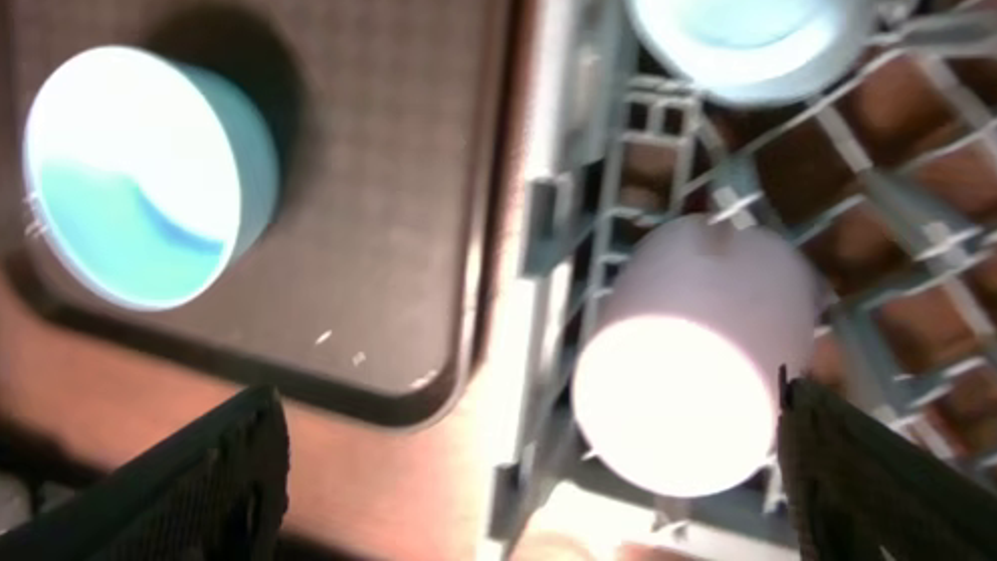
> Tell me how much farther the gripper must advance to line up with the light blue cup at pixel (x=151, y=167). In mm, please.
Approx. 244 millimetres.
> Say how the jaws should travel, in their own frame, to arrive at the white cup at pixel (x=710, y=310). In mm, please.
The hand-frame displacement from the fingertips to the white cup at pixel (x=710, y=310) is 53 millimetres to the right, 33 millimetres down and 81 millimetres forward.
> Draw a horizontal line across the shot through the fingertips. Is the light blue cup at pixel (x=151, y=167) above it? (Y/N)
Y.
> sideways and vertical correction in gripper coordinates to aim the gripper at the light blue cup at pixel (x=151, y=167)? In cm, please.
Go 19.5 centimetres to the left and 5.7 centimetres down.
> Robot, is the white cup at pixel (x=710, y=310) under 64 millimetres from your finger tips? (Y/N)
N
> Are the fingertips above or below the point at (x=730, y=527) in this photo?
In the photo, the fingertips are above the point at (x=730, y=527).
